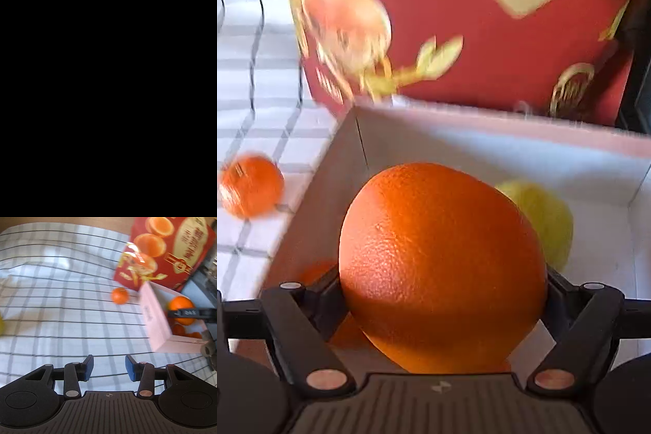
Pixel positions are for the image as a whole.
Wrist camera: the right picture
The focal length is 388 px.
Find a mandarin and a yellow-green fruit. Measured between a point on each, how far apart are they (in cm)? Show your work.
Mandarin: pixel (249, 186), depth ~ 23.2 cm
Yellow-green fruit: pixel (545, 220), depth ~ 18.1 cm
Offset in the image plane ~ 17.7 cm
Depth offset = 23.2 - 18.1 = 5.1 cm
Total distance = sqrt(offset in the image plane**2 + depth offset**2) = sqrt(17.7**2 + 5.1**2) = 18.4 cm
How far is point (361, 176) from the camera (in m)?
0.243
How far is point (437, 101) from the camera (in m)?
0.240
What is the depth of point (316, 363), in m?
0.060
